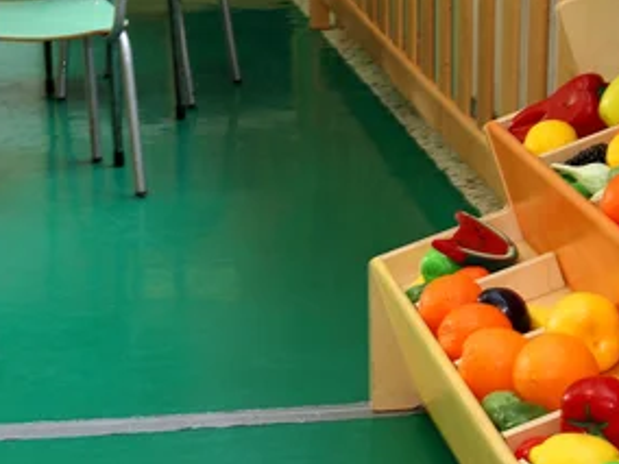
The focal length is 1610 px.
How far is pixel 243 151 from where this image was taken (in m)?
4.44

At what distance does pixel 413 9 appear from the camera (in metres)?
4.70

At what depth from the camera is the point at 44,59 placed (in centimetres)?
521

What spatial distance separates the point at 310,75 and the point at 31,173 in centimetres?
137

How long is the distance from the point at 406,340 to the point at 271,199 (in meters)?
1.49

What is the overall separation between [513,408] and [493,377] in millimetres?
77

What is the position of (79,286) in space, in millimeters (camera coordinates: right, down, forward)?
(-489, 116, 3420)

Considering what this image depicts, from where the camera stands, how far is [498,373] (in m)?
2.32

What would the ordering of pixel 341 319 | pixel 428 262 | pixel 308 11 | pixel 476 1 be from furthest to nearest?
pixel 308 11
pixel 476 1
pixel 341 319
pixel 428 262

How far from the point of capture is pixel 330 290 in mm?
3373

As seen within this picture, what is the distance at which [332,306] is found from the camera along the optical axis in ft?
10.8

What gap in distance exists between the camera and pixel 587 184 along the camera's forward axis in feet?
8.23

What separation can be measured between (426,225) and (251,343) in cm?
82

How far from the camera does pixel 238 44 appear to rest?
584 cm

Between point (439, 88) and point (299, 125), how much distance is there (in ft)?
1.56

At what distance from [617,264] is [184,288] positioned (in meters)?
1.29

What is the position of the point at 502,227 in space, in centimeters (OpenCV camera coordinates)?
(33, -1, 281)

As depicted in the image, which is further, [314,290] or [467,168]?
[467,168]

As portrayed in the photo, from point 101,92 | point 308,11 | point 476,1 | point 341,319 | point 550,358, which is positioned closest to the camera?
point 550,358

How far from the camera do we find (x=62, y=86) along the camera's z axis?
4956 mm

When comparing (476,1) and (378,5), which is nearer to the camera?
(476,1)

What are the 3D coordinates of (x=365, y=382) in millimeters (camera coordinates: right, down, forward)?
(99, 269, 2911)

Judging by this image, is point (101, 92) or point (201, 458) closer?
point (201, 458)
